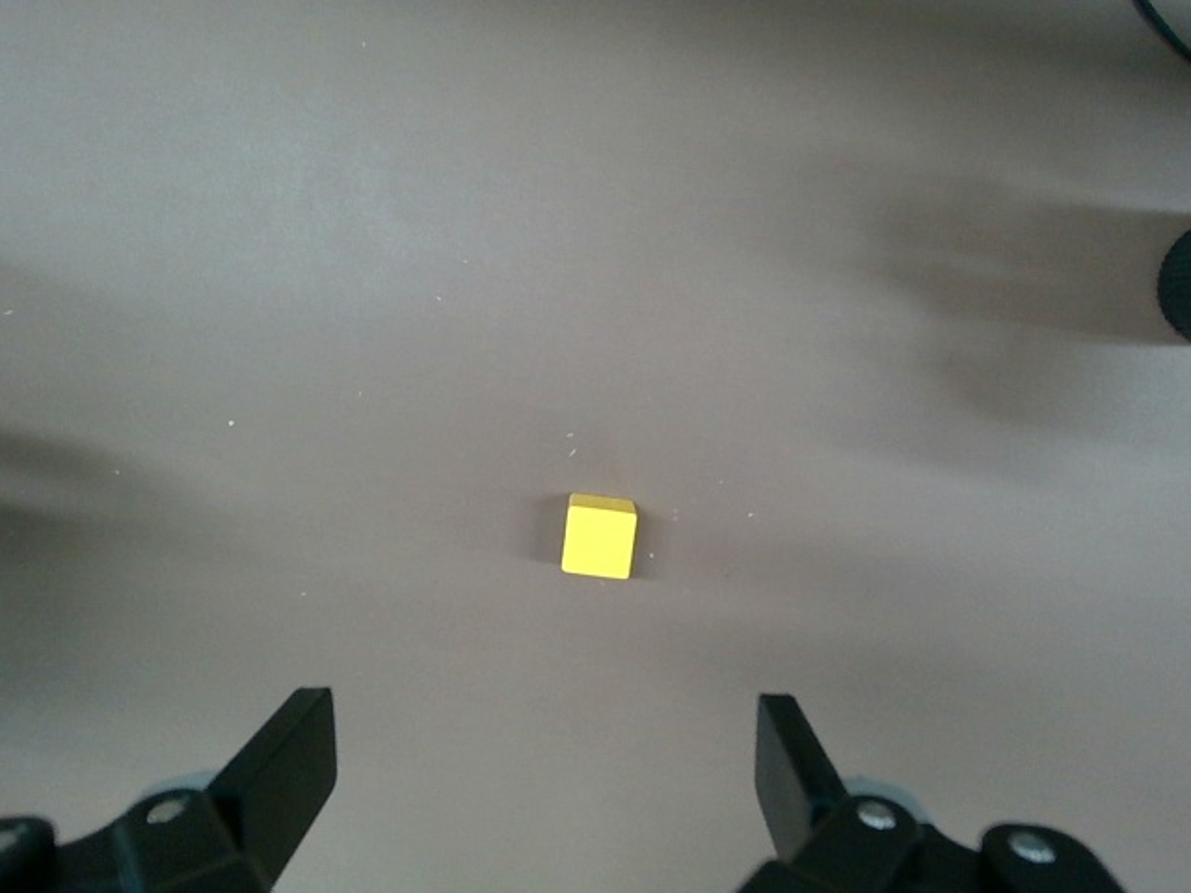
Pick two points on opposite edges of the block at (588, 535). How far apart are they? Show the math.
True span ≈ 5.3 cm
Endpoints: (562, 532), (634, 541)
Span in pixels = √((634 − 562)² + (541 − 532)²) = 73 px
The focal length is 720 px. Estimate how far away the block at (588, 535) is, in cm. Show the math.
Distance = focal length × true span / span in pixels = 720 × 5.3 / 73 = 52.3 cm
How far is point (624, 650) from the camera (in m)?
0.588
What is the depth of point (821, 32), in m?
0.519
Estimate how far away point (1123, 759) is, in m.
0.595
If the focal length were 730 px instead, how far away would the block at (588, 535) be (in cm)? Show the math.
Distance = focal length × true span / span in pixels = 730 × 5.3 / 73 = 53.0 cm
